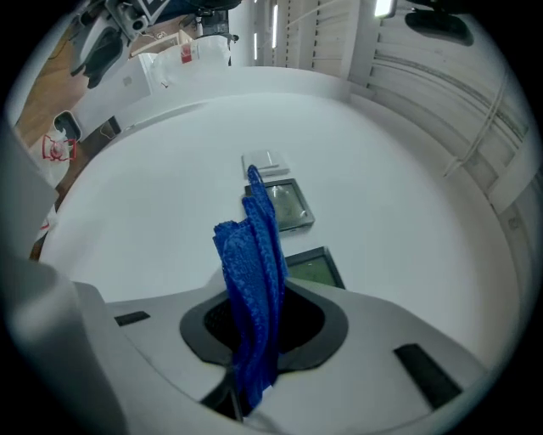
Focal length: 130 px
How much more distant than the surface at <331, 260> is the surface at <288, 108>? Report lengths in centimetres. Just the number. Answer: 44.1
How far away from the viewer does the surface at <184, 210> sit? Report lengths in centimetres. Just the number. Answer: 18.5
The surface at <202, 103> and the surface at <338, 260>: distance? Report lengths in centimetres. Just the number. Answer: 137.0
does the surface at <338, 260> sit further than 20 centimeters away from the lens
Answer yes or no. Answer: no
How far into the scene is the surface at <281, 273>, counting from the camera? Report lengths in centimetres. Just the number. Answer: 8.3
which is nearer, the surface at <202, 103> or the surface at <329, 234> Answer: surface at <329, 234>
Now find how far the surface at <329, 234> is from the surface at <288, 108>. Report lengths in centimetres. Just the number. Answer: 74.2
